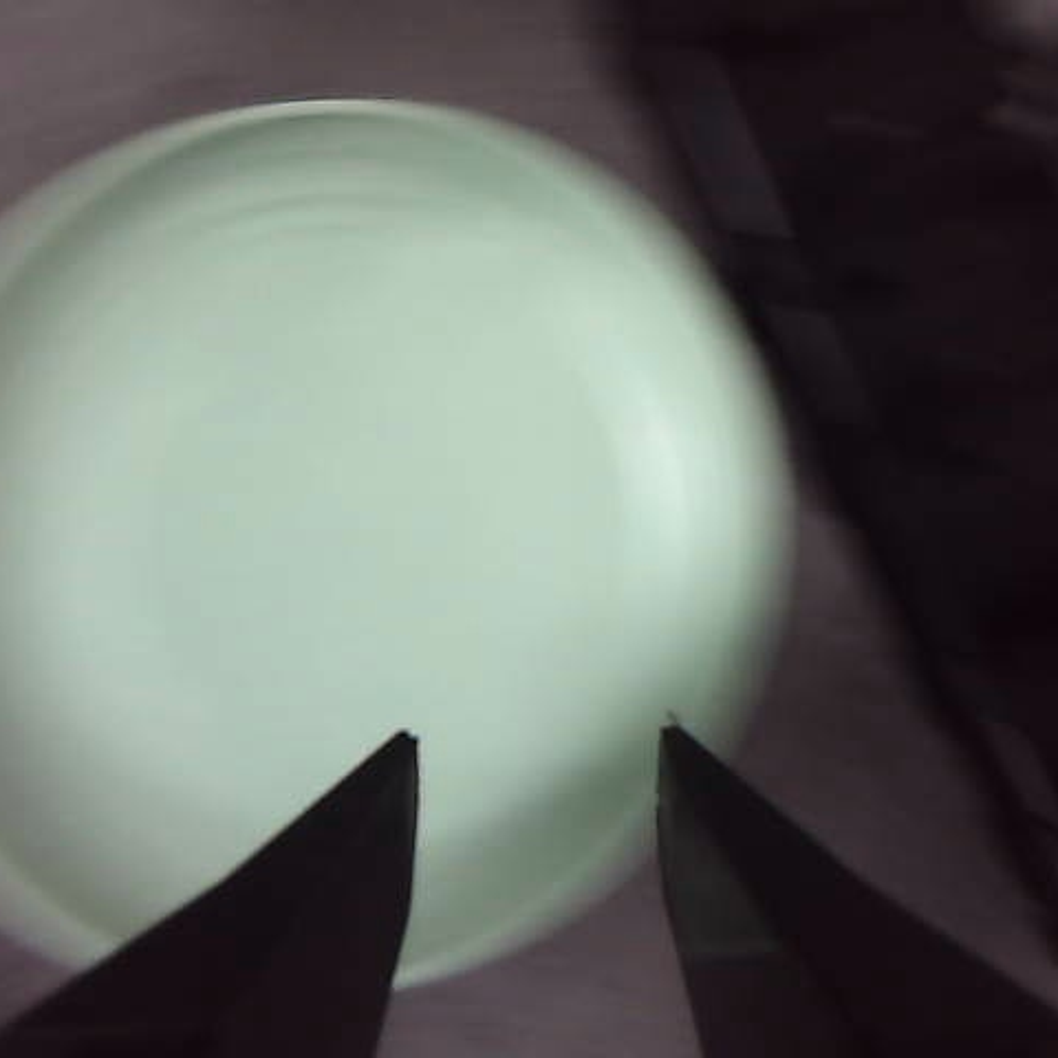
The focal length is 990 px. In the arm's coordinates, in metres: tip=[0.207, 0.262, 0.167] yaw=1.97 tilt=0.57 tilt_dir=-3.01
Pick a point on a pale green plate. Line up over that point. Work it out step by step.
Pale green plate: pixel (325, 428)
Where the gripper would land: (446, 731)
Offset right in the picture ≈ -0.035 m
Offset up in the picture ≈ 0.078 m
Picture right, in the arm's axes = (cos(yaw), sin(yaw)) = (cos(1.97), sin(1.97)) = (-0.389, 0.921)
Picture up, in the arm's axes = (-sin(yaw), cos(yaw)) = (-0.921, -0.389)
Move = offset right · picture right + offset up · picture up = -0.035 · (-0.389, 0.921) + 0.078 · (-0.921, -0.389) = (-0.058, -0.063) m
New position = tip + move = (0.207, 0.262) + (-0.058, -0.063) = (0.149, 0.199) m
Length of the move = √((-0.058)² + (-0.063)²) = 0.086 m
Lined up before moving (within 0.02 m)? 0.086 ≥ 0.02, so no
